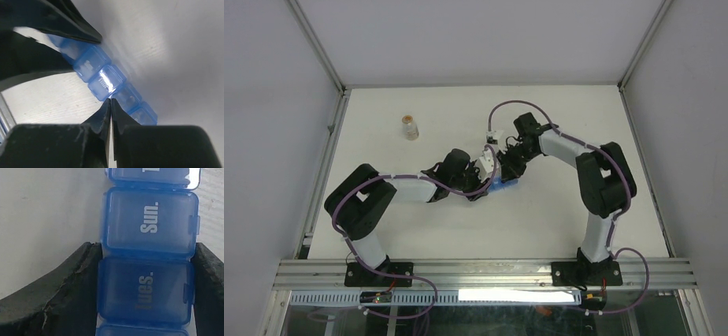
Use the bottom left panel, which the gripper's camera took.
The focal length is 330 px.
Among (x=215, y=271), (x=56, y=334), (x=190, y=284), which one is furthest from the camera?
(x=190, y=284)

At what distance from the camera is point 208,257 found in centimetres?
11.8

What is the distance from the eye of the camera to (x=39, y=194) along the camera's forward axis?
0.160 metres

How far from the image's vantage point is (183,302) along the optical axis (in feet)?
0.439

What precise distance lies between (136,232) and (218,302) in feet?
0.177

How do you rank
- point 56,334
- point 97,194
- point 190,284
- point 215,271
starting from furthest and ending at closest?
point 97,194 > point 190,284 > point 215,271 > point 56,334

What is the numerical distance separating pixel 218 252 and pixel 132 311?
51 mm

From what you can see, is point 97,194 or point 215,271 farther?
point 97,194

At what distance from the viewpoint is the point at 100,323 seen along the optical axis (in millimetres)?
142

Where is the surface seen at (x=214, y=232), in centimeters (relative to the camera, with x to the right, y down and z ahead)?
(4.9, -0.9, 15.2)

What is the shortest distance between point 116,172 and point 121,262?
37mm

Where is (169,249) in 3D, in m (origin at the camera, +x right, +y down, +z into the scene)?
(0.024, -0.001, 0.132)

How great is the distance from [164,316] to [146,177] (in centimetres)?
5.7

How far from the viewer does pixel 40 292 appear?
0.092 metres

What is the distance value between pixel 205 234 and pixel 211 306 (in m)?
0.060

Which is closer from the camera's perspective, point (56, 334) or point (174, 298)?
point (56, 334)

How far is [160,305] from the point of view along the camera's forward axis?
135mm

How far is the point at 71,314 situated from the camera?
0.310 ft

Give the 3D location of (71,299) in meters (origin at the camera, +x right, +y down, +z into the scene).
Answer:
(-0.011, 0.013, 0.093)

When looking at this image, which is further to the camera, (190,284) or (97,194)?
(97,194)

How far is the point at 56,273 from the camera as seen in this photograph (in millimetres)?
107

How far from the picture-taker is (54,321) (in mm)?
79
